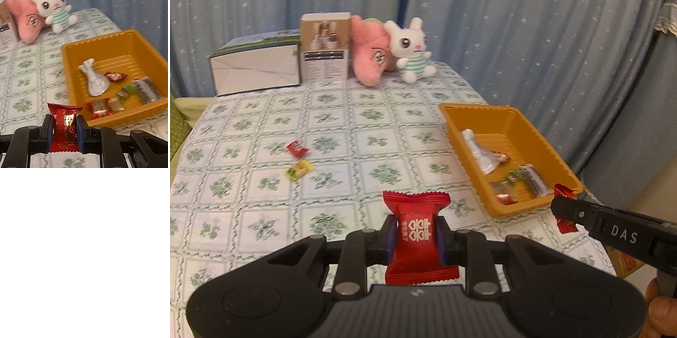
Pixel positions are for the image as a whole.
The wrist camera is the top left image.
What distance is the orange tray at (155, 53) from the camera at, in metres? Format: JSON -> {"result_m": 0.382}
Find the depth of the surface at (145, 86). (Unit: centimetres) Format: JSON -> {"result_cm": 37.1}
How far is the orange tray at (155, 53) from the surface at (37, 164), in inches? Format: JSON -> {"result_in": 13.0}
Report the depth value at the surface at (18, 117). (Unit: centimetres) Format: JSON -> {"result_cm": 39.1}
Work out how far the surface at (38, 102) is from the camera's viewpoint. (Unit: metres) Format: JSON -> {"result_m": 0.418}
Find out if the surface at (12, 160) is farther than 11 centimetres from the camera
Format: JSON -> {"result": false}
